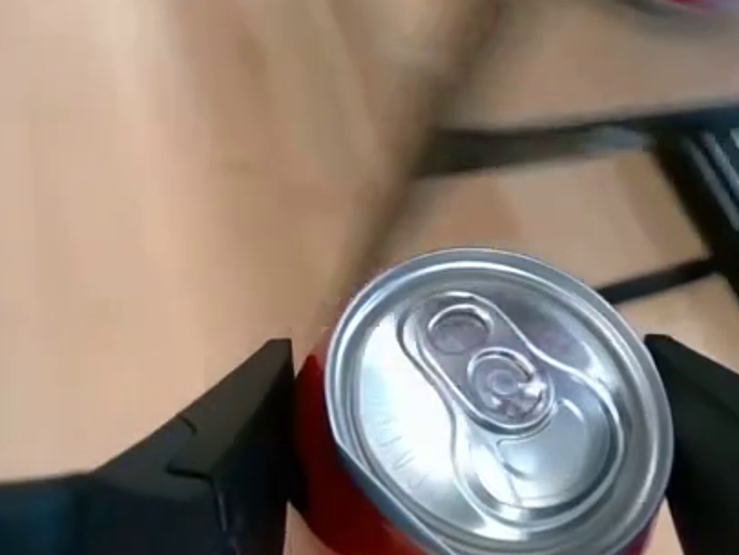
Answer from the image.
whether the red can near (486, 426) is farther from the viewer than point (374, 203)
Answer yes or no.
no
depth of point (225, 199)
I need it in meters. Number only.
0.235
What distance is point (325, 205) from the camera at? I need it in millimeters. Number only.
244
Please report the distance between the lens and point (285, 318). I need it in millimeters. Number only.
221
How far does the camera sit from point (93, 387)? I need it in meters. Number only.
0.197
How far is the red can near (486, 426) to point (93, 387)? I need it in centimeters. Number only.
15.6
